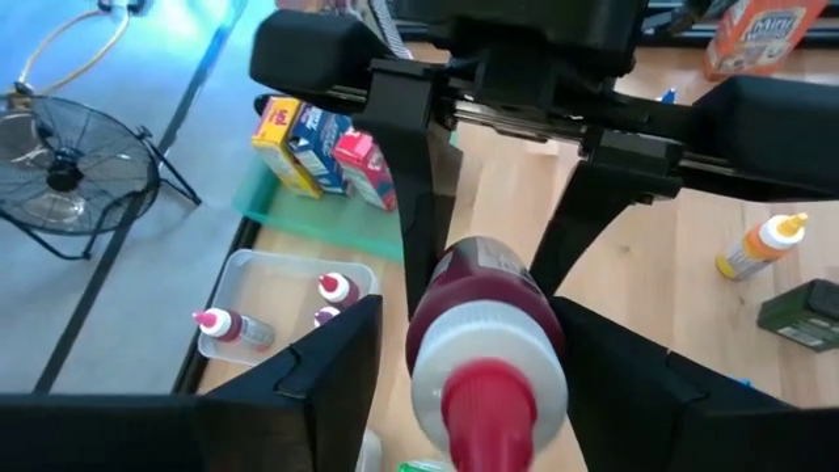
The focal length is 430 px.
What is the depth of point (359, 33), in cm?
14.3
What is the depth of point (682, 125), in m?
0.13
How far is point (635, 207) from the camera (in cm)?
50.2
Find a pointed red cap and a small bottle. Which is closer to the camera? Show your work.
Pointed red cap: pixel (488, 392), depth: about 6.4 cm
Small bottle: pixel (774, 236), depth: about 37.0 cm
Compare the depths: 6.4 < 37.0
Closer: pointed red cap
